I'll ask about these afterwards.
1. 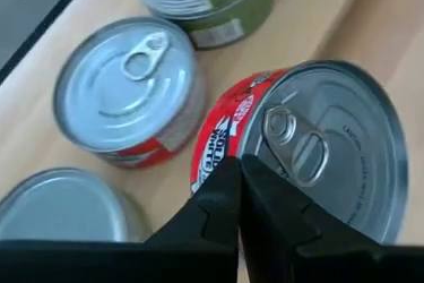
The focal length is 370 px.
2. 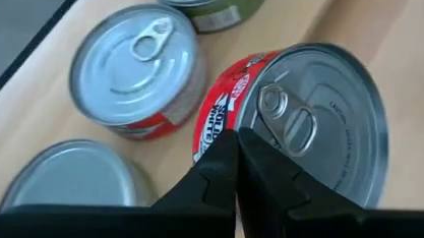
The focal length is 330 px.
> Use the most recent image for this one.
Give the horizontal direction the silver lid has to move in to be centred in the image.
Right
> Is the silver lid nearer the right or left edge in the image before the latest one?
Left
